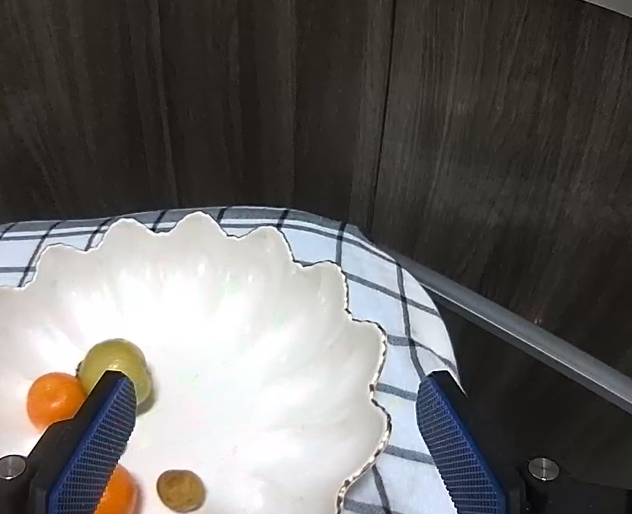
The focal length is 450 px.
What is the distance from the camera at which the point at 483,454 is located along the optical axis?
0.272 feet

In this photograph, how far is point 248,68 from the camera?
506mm

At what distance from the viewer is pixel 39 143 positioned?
51.5cm

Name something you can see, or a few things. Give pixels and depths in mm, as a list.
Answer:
- small brown fruit (179, 491): 215 mm
- green fruit (122, 358): 256 mm

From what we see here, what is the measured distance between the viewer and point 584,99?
11.54 inches

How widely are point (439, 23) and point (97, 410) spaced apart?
1.244 ft

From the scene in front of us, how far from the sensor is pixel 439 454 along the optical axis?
10.0cm

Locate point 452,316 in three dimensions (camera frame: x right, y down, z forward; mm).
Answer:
(155, 66, 490)

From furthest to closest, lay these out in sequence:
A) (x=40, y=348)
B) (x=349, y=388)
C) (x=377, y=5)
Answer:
(x=377, y=5), (x=40, y=348), (x=349, y=388)

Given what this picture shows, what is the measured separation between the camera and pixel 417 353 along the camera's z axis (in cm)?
32.7

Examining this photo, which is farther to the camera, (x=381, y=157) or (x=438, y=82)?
(x=381, y=157)

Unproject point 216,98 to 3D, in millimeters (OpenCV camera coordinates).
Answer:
(-133, -216, 572)

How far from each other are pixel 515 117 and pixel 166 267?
12.38 inches

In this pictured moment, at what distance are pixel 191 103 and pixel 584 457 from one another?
2.340 ft

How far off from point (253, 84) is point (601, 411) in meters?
0.554

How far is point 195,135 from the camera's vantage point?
641 millimetres

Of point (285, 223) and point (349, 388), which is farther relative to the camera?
point (285, 223)

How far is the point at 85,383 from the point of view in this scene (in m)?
0.250
